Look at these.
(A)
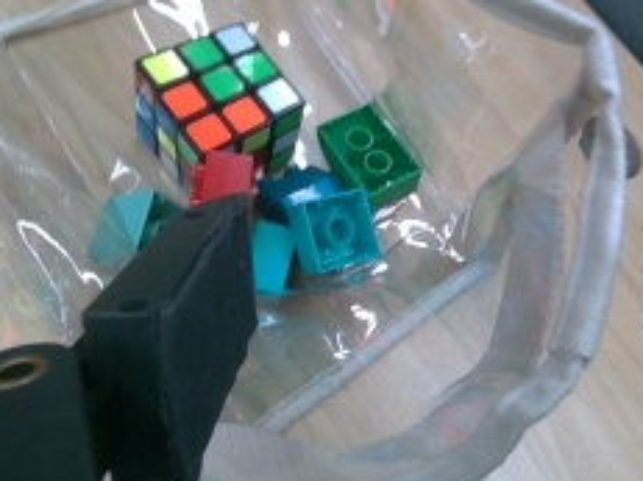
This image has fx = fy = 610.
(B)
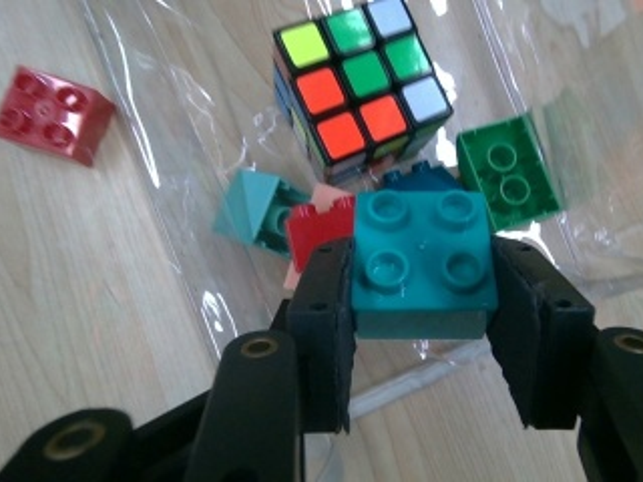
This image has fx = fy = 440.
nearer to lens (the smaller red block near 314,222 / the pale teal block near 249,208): The smaller red block
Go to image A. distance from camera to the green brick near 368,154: 29.7 centimeters
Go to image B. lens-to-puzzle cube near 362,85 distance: 16.7 centimeters
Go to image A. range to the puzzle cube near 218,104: 26.4 centimeters
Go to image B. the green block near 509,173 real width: 3.4 centimeters
